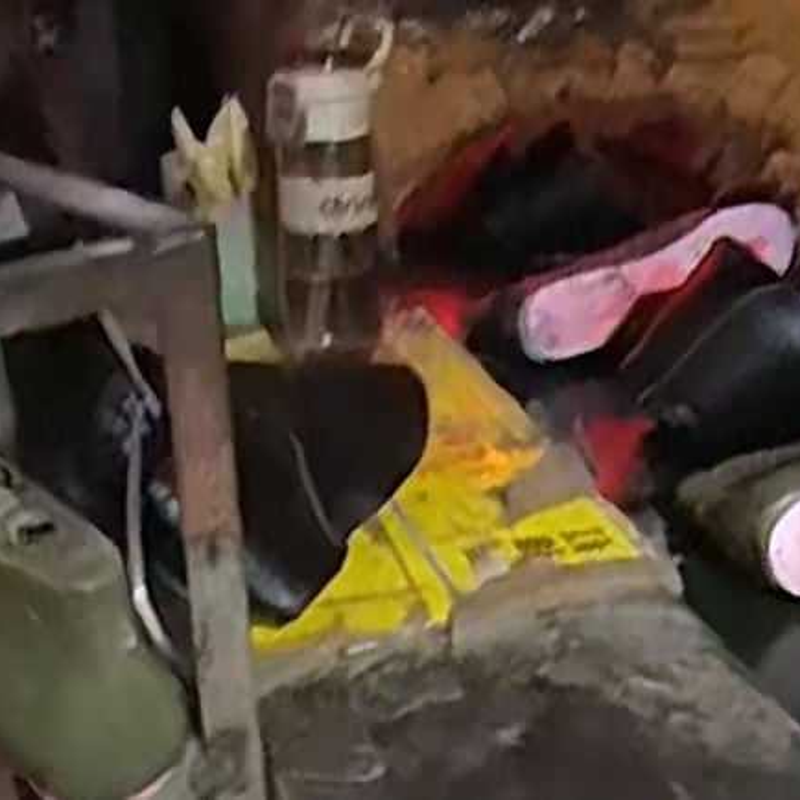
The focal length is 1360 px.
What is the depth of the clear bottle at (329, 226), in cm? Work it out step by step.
Edge pixels: (311, 64), (325, 349)
Physical size ≈ 20.7 cm
Size in the image = √((325 − 311)² + (349 − 64)²) = 285 px
Depth = focal length × physical size ÷ size in the image = 1360 × 20.7 ÷ 285 = 98.8 cm
